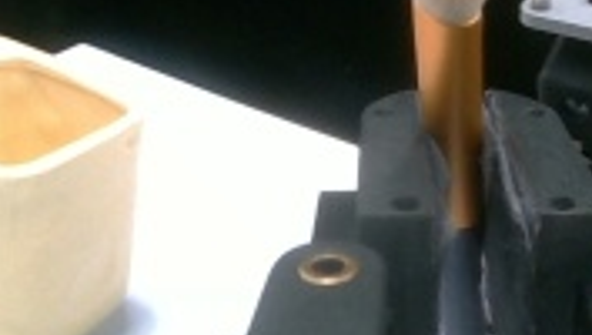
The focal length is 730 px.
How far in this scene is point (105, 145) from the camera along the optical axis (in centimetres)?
29.9

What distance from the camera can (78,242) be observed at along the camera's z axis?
12.12 inches

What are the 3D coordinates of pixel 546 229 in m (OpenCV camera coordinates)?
(0.025, 0.006, 0.072)

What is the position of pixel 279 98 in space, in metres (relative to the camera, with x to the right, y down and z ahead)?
(-0.023, -0.109, 1.151)

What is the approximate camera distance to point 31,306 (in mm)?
304

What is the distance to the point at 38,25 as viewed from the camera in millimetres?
1404

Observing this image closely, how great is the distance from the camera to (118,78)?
583 mm

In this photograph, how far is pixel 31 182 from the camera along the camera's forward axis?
271mm

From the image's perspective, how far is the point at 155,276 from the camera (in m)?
0.399

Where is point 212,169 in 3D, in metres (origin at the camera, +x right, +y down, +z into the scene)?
(-0.054, 0.000, 0.495)

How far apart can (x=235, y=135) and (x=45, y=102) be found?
203 mm

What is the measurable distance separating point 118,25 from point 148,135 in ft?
2.664

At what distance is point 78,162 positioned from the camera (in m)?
0.287

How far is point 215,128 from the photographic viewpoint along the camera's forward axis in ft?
1.779
